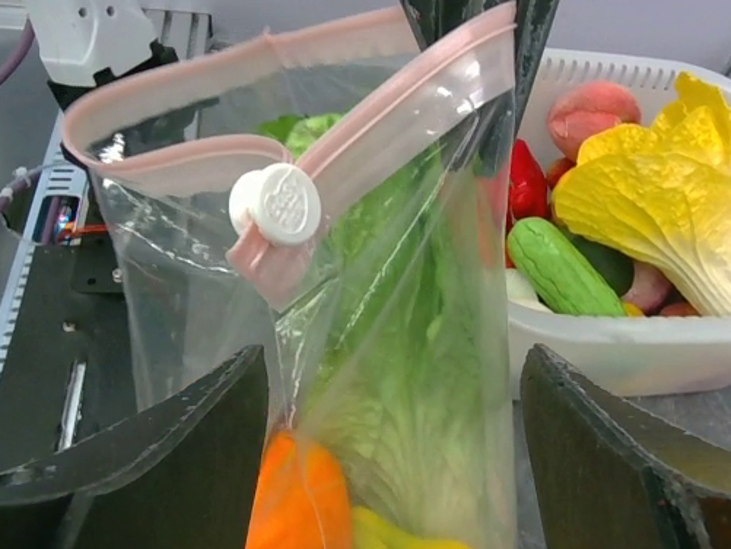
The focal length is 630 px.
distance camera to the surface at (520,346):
36 centimeters.
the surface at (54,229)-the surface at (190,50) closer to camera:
The surface at (54,229).
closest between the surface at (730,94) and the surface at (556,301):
The surface at (556,301).
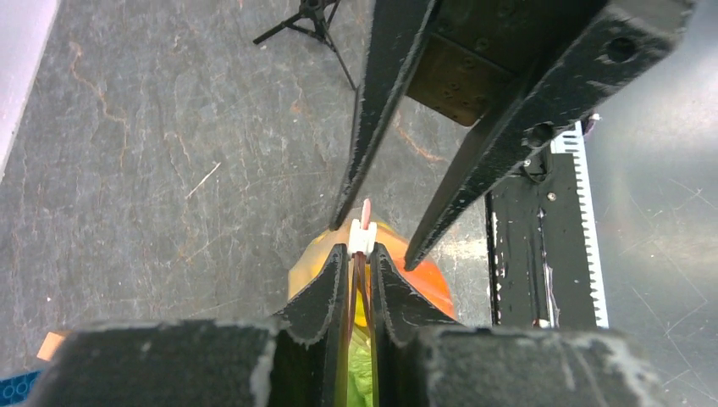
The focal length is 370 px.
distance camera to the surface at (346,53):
56 centimeters.
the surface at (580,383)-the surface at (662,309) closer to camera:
The surface at (580,383).
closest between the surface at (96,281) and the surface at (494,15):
The surface at (494,15).
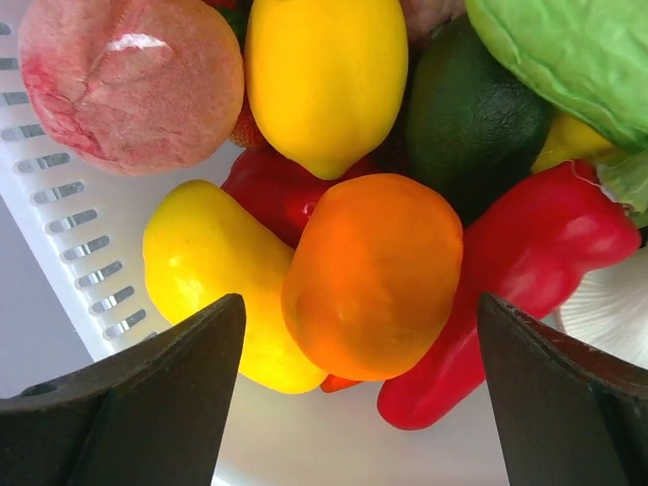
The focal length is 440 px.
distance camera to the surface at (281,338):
19 centimeters.
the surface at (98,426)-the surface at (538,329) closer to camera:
The surface at (98,426).
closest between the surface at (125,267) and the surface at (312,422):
The surface at (125,267).
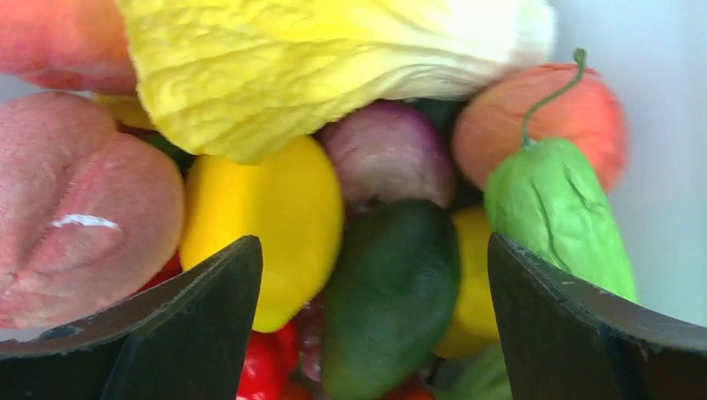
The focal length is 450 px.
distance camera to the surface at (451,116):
20 centimeters.
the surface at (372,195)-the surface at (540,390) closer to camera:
The surface at (540,390).
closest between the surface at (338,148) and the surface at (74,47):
The surface at (74,47).
